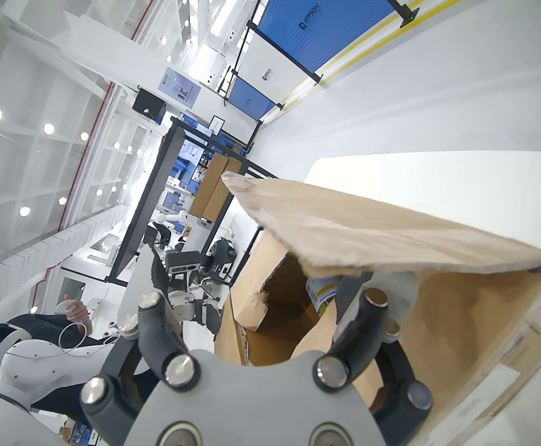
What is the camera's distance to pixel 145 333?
0.068m

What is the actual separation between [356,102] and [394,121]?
1.949ft

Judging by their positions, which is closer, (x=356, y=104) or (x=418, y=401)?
(x=418, y=401)

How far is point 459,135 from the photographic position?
867mm

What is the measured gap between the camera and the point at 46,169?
376.7 cm

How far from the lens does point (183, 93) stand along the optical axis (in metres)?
3.438

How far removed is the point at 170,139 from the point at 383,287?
3.068 ft

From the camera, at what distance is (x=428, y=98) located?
1083mm

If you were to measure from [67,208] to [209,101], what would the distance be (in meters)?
4.133

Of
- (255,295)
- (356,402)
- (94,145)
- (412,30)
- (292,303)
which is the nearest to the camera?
(356,402)

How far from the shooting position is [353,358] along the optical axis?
6.0 cm

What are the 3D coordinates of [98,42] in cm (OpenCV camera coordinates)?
(-276.7, -283.0, 297.8)

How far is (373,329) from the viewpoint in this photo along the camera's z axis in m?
0.065

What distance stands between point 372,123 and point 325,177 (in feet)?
3.639

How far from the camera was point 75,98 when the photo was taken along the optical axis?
3841 millimetres

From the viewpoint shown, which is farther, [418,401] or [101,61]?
[101,61]

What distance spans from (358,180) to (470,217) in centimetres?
23.8

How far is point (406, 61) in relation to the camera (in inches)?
53.68

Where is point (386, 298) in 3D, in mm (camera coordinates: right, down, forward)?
(41, 28, 71)

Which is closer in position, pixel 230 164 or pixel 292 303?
pixel 292 303

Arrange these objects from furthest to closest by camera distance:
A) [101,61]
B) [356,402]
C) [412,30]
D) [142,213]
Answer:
[101,61], [412,30], [142,213], [356,402]

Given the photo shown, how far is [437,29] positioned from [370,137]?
845 mm

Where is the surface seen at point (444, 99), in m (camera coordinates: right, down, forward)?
(0.898, -0.612, 0.994)
